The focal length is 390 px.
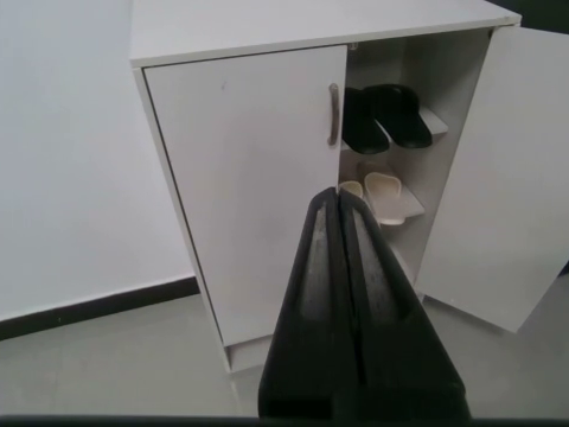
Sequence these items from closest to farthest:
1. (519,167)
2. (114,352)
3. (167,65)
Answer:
(167,65) < (519,167) < (114,352)

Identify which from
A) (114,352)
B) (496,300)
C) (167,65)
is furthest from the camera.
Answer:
(114,352)

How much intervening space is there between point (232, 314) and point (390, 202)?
408 millimetres

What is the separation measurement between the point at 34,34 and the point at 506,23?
0.696 metres

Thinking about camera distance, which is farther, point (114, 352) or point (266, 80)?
point (114, 352)

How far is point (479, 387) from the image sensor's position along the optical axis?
922mm

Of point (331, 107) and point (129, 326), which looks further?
point (129, 326)

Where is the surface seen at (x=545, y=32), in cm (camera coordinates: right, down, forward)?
(34.6, -23.9, 49.9)

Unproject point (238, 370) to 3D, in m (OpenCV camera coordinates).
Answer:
(-0.110, 0.382, 0.951)

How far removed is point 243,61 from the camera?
450 mm

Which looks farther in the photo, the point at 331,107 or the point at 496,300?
the point at 496,300

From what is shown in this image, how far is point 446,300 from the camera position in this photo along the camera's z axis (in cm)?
89.7

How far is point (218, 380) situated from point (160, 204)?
44.4 centimetres

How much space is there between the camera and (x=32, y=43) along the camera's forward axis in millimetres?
636

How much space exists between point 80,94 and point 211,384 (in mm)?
688

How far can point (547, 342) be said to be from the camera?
1001 millimetres

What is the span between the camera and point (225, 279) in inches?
27.17

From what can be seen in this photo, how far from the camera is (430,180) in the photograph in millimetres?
790

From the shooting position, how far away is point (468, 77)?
0.613 m

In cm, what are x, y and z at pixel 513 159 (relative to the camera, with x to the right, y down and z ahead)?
(37.4, -8.8, 61.8)

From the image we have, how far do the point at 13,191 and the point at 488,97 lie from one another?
876 millimetres

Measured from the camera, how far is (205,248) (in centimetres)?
62.5

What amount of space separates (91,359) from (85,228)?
35.1cm
